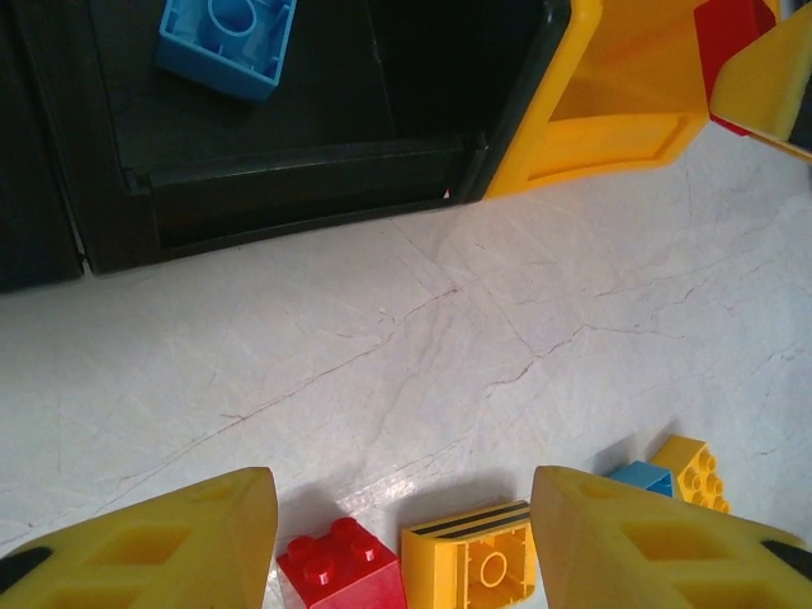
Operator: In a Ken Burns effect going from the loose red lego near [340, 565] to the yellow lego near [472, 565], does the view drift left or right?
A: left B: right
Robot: B
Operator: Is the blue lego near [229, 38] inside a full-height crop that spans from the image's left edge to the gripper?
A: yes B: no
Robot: A
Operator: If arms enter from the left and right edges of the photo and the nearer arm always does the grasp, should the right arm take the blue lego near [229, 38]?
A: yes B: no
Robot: B
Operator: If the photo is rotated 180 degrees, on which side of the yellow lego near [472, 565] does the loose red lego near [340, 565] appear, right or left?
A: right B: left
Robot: A
